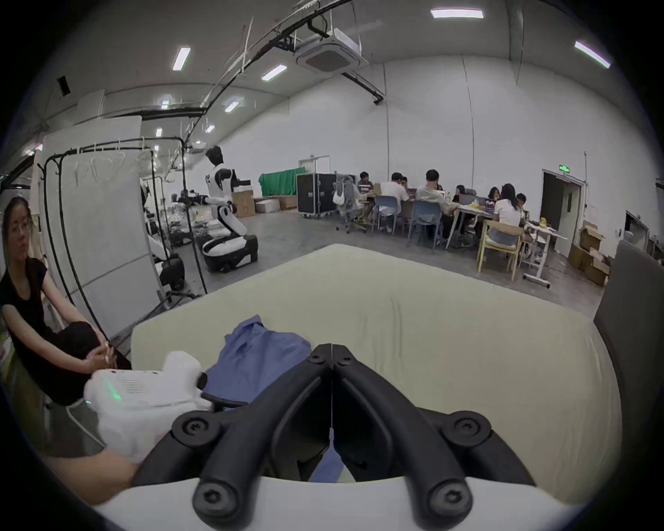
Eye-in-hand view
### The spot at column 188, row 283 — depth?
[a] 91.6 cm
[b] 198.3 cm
b

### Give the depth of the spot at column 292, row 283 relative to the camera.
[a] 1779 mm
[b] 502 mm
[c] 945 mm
c

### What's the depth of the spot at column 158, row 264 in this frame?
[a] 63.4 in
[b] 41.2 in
a

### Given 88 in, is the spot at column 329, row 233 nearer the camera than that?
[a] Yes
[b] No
b

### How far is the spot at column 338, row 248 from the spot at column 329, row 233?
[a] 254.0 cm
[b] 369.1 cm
a

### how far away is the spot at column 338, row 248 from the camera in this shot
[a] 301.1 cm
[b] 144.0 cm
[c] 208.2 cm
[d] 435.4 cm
b

